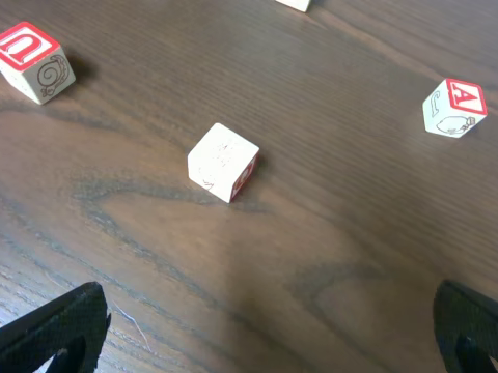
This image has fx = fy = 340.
In the photo, the white cube at 26,55 appears, relative to the pale cube at 455,107, more to the left.
The vertical direction in the image that takes the gripper away from the white cube at 26,55 is down.
